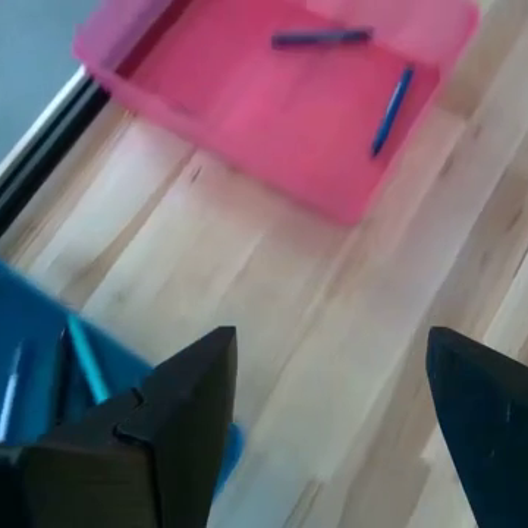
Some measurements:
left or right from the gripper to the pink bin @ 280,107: Left
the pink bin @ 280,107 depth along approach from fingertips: 332 mm
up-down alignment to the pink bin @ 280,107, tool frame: Up 46 mm
